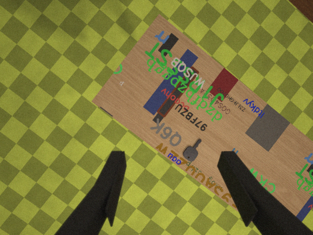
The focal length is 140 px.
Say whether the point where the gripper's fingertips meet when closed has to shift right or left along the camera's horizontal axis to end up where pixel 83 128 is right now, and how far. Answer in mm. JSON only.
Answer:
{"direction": "left", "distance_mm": 144}

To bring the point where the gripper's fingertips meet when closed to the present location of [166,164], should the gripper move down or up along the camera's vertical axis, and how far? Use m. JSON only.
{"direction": "down", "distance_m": 0.063}

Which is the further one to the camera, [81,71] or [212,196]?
[212,196]

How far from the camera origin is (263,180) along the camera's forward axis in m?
0.275

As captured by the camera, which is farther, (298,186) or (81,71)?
(298,186)

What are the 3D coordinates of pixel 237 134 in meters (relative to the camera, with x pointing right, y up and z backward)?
(0.158, -0.034, -0.269)

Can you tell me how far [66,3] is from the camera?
245 mm

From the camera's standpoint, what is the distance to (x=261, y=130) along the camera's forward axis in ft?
0.891

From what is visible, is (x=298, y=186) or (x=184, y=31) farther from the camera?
(x=298, y=186)

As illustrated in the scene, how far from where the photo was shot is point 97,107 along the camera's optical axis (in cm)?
25.3

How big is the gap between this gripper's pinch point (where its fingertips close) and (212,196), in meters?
0.244

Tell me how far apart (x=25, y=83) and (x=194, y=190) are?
37.0cm

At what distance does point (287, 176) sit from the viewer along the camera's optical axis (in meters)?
0.278

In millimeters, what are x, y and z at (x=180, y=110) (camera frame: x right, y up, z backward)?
(46, 13, -262)

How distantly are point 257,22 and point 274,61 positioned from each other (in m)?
0.081

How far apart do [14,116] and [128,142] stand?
206mm

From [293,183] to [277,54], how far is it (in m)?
0.259

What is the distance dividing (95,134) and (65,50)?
0.526ft

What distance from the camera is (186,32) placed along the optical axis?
25.8 centimetres

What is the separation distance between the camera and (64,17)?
246 mm

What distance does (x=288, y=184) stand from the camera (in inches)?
10.95

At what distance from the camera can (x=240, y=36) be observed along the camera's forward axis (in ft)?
0.865

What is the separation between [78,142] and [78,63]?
14.3 cm

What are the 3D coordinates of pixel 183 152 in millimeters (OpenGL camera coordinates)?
(51, -66, -264)

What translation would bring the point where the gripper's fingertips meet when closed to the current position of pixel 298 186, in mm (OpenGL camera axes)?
(279, -114, -191)
